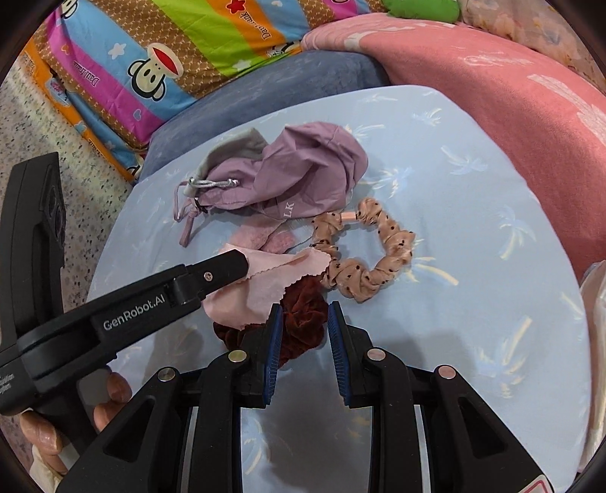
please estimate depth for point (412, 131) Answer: about 8.4in
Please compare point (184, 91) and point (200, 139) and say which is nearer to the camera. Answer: point (200, 139)
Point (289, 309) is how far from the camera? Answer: about 5.3in
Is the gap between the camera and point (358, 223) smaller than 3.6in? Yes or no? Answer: no
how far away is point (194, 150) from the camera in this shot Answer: about 15.1in
